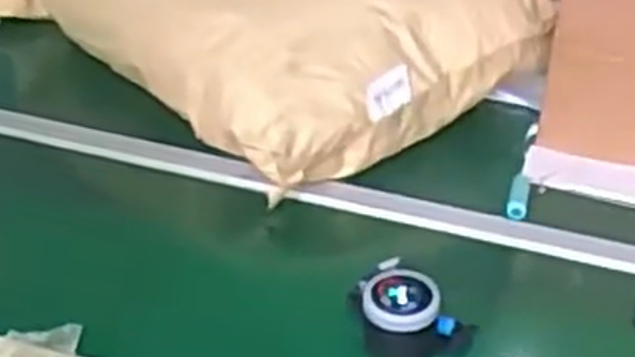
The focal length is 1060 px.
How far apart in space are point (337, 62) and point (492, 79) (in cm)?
21.3

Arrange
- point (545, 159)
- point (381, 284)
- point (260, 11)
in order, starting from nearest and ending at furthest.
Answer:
point (381, 284) < point (260, 11) < point (545, 159)

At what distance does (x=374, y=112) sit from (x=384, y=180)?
0.085m

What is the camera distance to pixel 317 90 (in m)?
1.022

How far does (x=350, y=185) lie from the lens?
1028 mm

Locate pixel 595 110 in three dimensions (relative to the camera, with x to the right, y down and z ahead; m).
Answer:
(0.299, -0.073, 1.142)

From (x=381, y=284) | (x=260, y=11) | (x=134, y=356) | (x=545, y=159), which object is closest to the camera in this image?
(x=381, y=284)

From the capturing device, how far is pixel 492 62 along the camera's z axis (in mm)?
1156

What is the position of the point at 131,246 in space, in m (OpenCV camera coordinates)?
(-0.223, 0.080, 1.285)

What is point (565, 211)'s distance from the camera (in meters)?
1.121

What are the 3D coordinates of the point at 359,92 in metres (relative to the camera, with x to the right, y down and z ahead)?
(0.041, -0.085, 1.043)

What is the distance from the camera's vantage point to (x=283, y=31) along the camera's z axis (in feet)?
3.396

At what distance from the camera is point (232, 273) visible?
4.382 feet

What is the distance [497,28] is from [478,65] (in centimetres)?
4.8

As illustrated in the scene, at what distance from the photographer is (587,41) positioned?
3.673ft

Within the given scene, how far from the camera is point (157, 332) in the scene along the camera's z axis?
4.298 feet

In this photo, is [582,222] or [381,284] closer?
[381,284]

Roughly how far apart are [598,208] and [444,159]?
17.0 centimetres

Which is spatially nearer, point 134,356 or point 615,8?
point 615,8

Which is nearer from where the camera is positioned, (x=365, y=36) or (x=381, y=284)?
(x=381, y=284)

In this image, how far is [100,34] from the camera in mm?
1206

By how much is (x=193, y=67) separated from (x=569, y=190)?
0.417 metres

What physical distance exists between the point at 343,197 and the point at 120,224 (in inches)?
14.22
